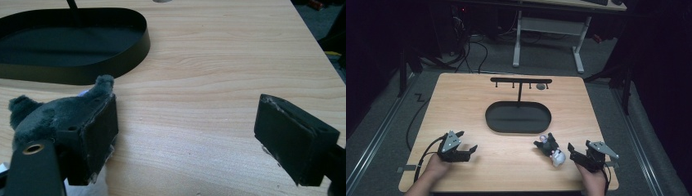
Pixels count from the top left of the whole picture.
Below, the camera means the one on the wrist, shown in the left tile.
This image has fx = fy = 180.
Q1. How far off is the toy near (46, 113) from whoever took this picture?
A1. Around 0.130 meters.

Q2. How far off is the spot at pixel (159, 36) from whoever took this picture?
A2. Around 0.287 meters.

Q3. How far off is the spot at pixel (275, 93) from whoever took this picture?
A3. Around 0.189 meters.

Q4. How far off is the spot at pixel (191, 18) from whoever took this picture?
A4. Around 0.318 meters.

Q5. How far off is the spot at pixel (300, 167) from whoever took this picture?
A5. Around 0.070 meters.

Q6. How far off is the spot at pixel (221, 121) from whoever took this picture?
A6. Around 0.171 meters.

